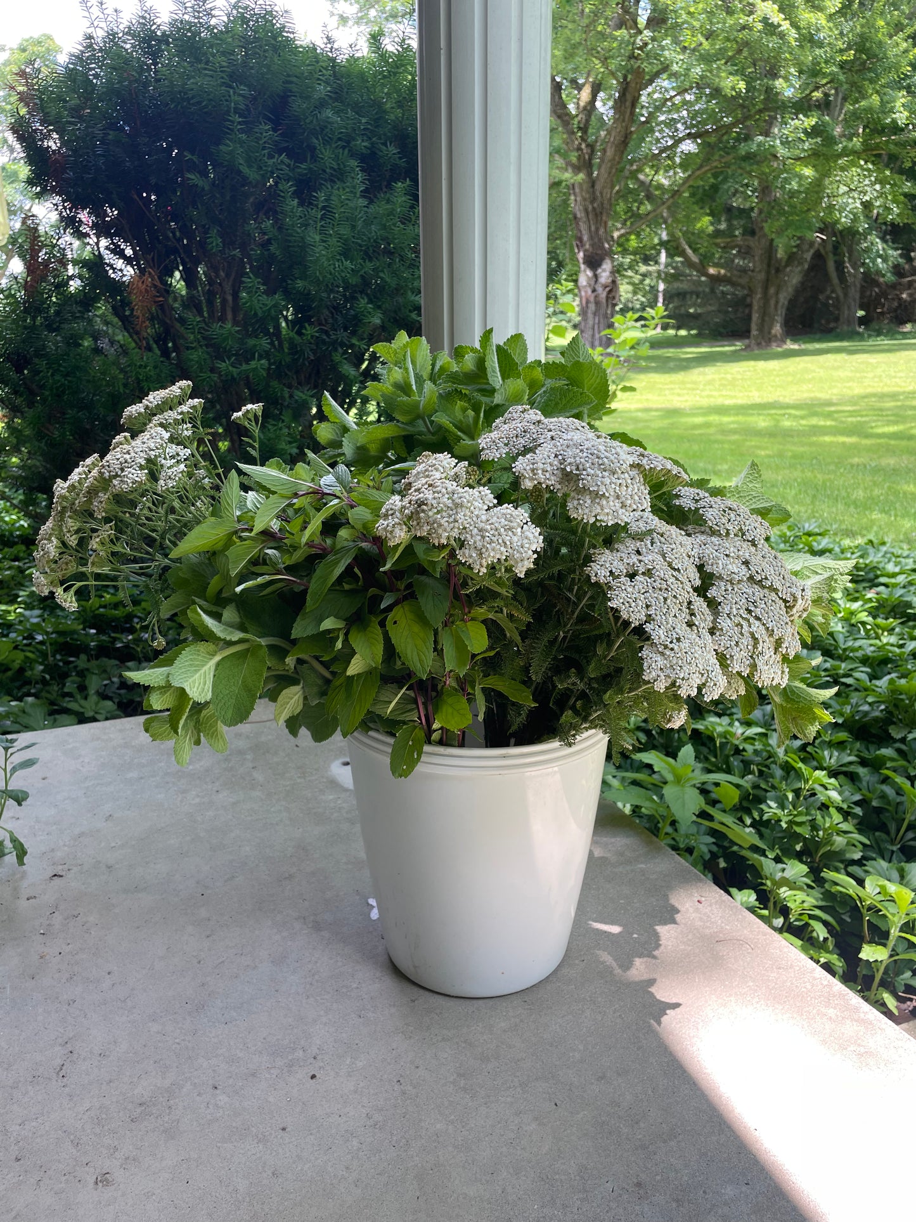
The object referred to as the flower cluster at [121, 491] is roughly 0.20 m long.
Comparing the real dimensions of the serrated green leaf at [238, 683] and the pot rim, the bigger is the pot rim.
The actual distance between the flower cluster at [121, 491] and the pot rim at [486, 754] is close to 0.34 m.
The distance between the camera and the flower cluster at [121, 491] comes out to 0.82 m.
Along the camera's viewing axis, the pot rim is 0.82 m out.
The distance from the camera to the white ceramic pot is 0.85 m.
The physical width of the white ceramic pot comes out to 0.20 m.
